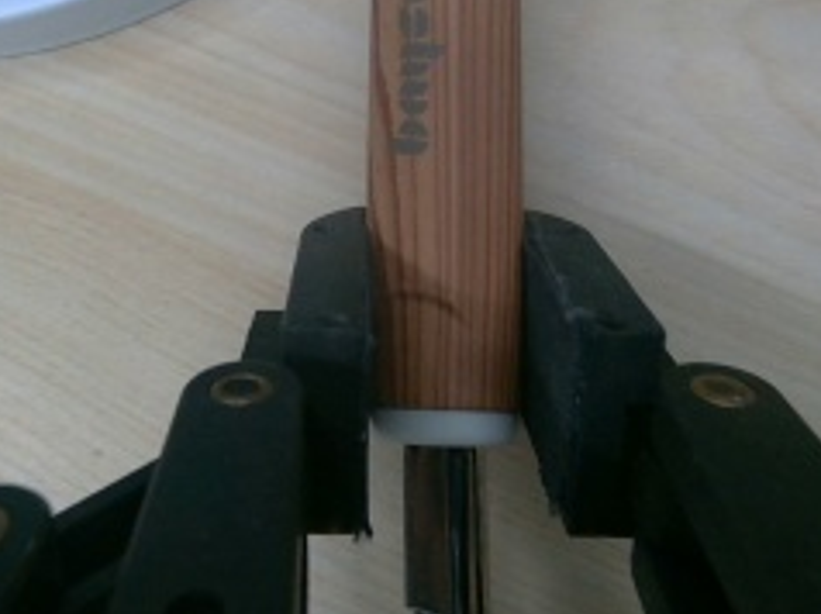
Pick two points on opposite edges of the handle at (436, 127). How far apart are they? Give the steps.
True span ~ 1.7 cm
Opposite edges: (370, 127), (519, 127)
Apparent span = 519 - 370 = 149 px
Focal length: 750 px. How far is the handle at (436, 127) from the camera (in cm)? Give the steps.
Depth = focal length * true span / apparent span = 750 * 1.7 / 149 = 8.6 cm
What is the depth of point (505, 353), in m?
0.084
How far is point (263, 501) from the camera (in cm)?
5.5
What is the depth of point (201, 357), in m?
0.128
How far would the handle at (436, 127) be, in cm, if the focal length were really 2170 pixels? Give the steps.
Depth = focal length * true span / apparent span = 2170 * 1.7 / 149 = 24.8 cm
